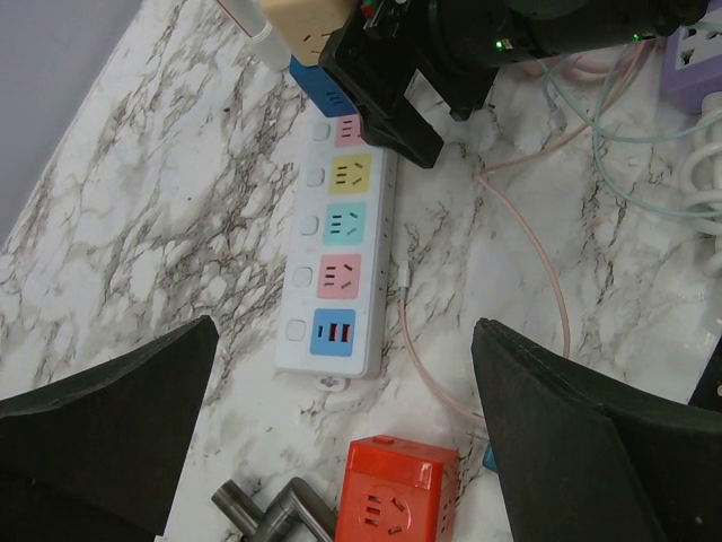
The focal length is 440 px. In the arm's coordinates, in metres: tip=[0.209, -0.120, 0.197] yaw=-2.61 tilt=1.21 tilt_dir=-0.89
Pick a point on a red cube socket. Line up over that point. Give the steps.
Red cube socket: at (399, 482)
Going straight down, the gripper lands at: (455, 375)
Error right in the picture: about -0.024 m
Error up in the picture: about -0.063 m
Picture right, in the arm's axes = (cos(yaw), sin(yaw)) = (cos(-2.61), sin(-2.61)) = (-0.862, -0.507)
Picture up, in the arm's axes = (-sin(yaw), cos(yaw)) = (0.507, -0.862)
Move = error right * picture right + error up * picture up = -0.024 * (-0.862, -0.507) + (-0.063) * (0.507, -0.862) = (-0.011, 0.066) m
Target = tip + move = (0.209, -0.120) + (-0.011, 0.066) = (0.198, -0.054) m
Distance to move = sqrt((-0.011)^2 + 0.066^2) = 0.067 m
Lined up before the move (within 0.02 m)? 0.067 >= 0.02, so no
